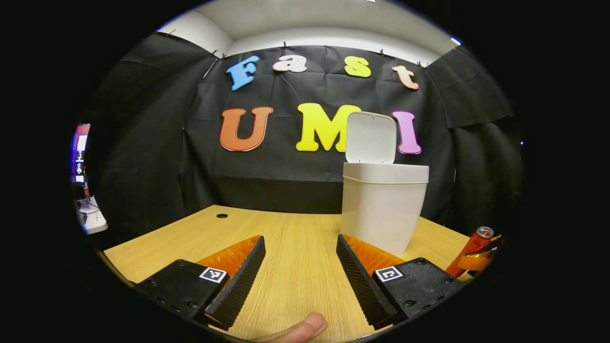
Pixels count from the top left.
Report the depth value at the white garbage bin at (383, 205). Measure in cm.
I'd say 28.4 cm.
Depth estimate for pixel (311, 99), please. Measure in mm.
Roughly 786 mm.
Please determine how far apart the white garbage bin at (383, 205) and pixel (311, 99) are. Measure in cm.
Looks like 76.5 cm.
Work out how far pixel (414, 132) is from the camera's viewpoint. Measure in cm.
Depth: 71.9 cm.
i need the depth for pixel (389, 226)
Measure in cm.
It's 28.9 cm away.
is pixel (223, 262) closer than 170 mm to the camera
Yes
